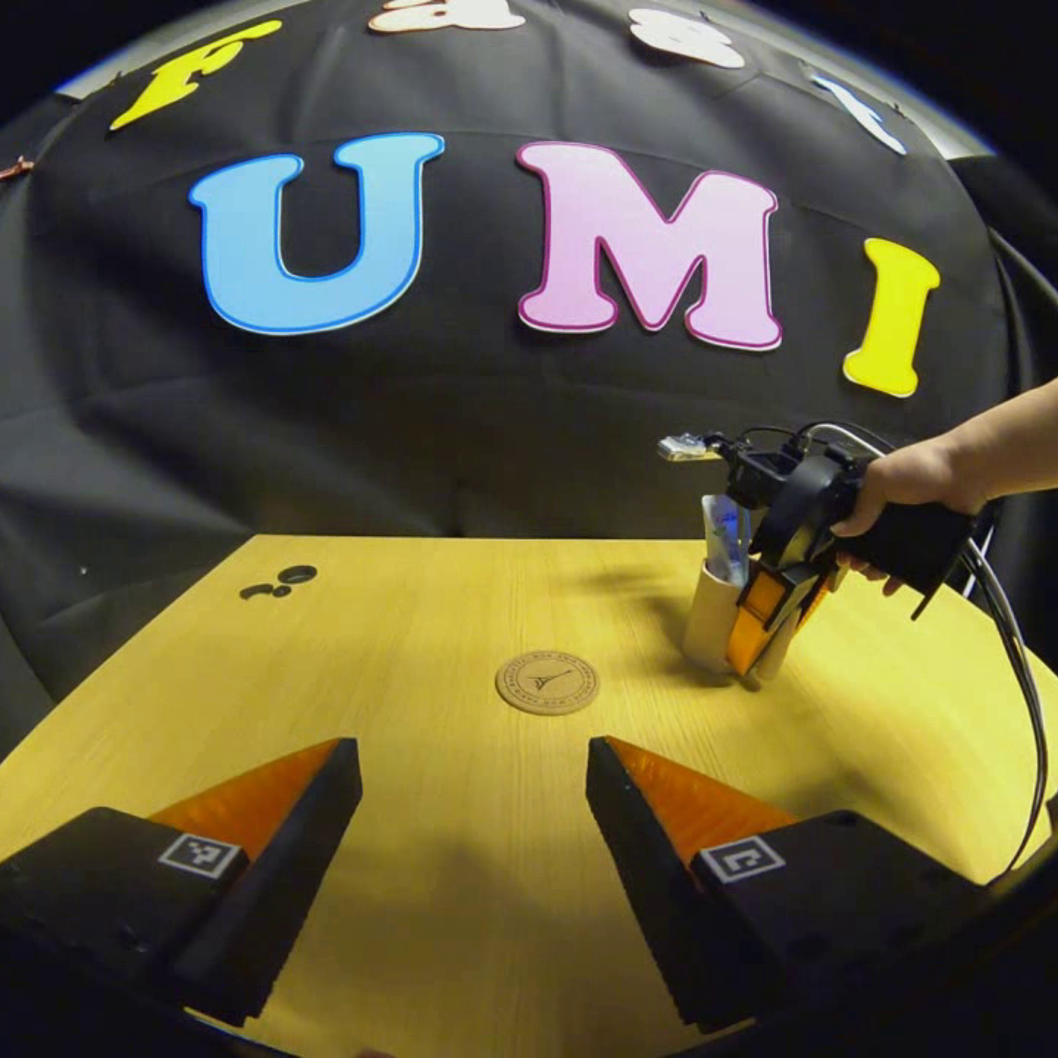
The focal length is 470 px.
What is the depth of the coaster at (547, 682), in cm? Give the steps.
Physical span ≈ 8.5 cm
Opposite edges: (495, 682), (598, 682)
Span in the image = 598 - 495 = 103 px
Depth = focal length · physical span / span in the image = 470 · 8.5 / 103 = 38.8 cm
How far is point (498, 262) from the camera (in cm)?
45.7
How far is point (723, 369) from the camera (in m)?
0.531
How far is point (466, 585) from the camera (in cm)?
53.8
